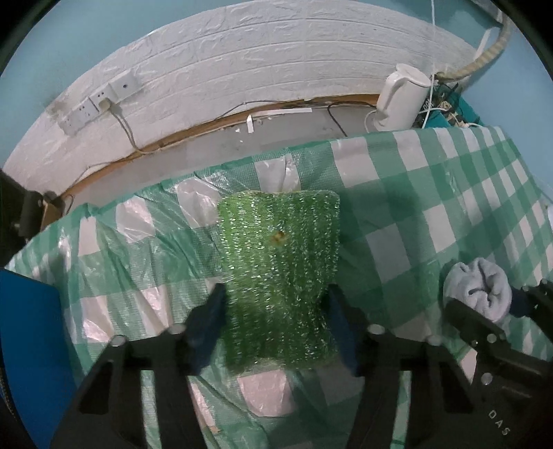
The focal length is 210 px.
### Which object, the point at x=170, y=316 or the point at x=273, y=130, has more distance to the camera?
Probably the point at x=273, y=130.

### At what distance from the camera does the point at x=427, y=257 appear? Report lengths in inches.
I'd say 5 inches.

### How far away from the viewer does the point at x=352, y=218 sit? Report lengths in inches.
Its depth is about 5 inches.

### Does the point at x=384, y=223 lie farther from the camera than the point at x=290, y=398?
Yep

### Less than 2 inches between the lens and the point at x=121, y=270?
Nope

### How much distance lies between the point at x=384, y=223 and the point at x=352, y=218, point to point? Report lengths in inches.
About 1 inch, straight-line.

